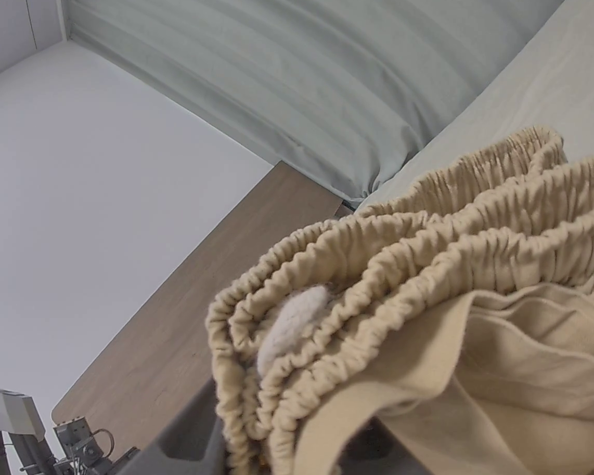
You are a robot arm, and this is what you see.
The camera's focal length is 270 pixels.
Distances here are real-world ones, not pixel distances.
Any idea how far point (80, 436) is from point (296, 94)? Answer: 127.4 centimeters
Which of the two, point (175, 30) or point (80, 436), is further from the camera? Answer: point (175, 30)
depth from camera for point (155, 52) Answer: 116.2 centimeters
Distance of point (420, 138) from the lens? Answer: 97.7 centimeters
